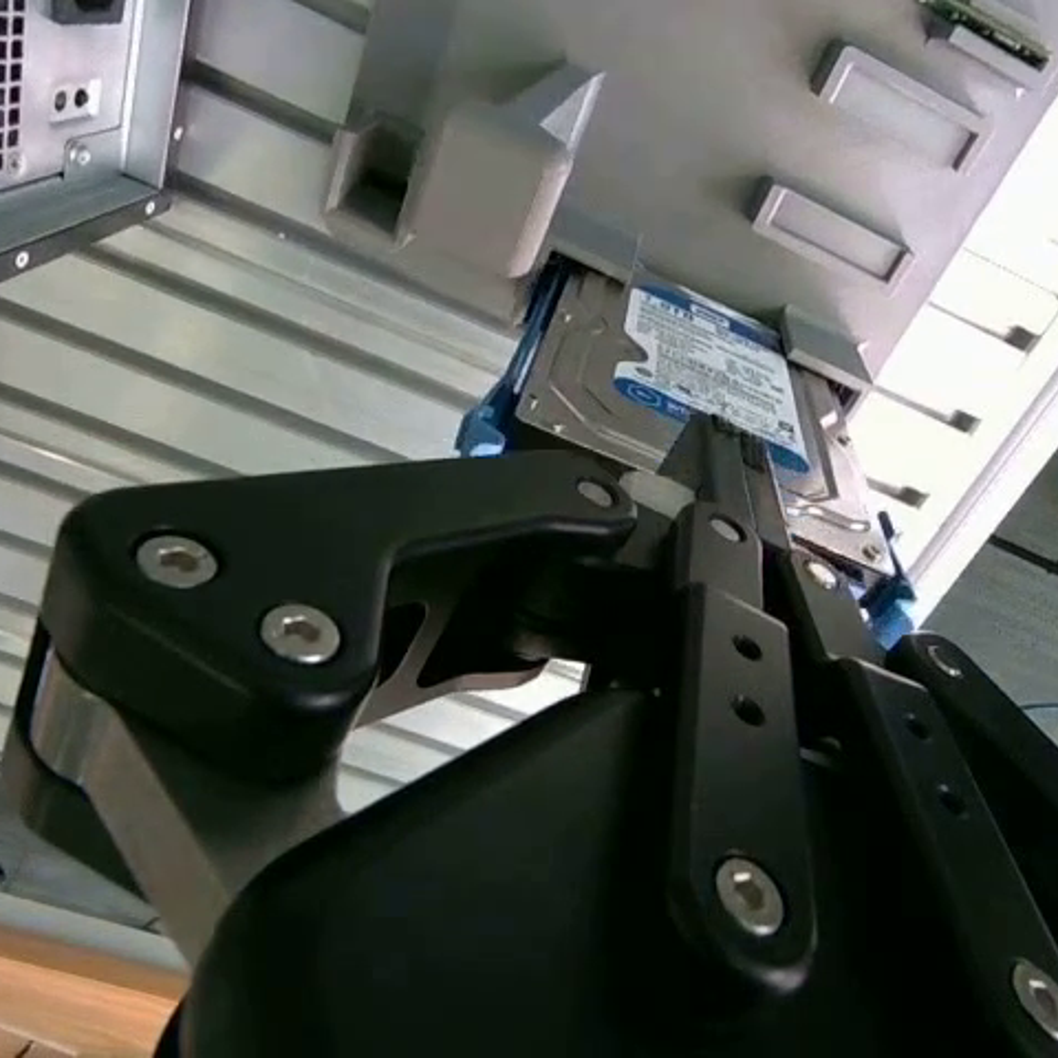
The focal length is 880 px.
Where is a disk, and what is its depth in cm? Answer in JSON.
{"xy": [699, 375], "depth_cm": 25.8}
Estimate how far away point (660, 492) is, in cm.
13.3
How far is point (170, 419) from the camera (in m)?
0.37
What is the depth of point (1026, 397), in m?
0.35
